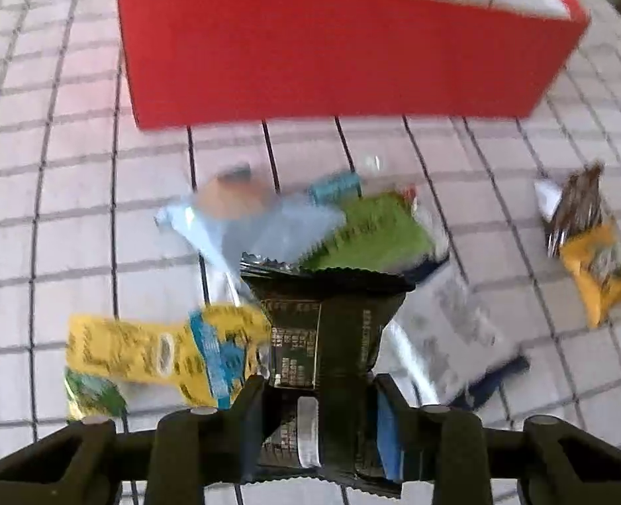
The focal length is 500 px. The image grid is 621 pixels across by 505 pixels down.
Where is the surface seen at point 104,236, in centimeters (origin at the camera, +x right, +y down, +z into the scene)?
(-10.8, -0.9, 24.7)

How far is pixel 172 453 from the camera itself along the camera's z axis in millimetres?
80

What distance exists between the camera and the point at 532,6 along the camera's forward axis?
29.5cm

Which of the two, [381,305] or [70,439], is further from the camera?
[381,305]

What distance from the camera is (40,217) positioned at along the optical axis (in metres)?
0.25

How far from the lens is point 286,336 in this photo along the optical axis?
126mm

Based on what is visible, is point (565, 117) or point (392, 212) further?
point (565, 117)

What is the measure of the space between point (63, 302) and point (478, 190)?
0.811 feet

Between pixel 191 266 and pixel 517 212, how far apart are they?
0.20 meters

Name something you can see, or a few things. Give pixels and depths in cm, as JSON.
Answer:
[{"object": "red box", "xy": [345, 59], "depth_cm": 25.6}, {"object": "black snack packet", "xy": [325, 331], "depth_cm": 12.6}]

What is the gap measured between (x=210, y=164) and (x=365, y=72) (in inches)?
4.04

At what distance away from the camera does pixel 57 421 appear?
19.9 centimetres

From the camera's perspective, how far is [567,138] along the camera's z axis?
0.34 metres

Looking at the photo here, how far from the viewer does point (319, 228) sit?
224 mm

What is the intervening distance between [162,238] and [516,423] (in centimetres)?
20.7

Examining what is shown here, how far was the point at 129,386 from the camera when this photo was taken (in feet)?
0.69

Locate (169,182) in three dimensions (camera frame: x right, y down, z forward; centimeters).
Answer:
(-7.9, -3.9, 26.8)

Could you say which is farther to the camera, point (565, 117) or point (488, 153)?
point (565, 117)
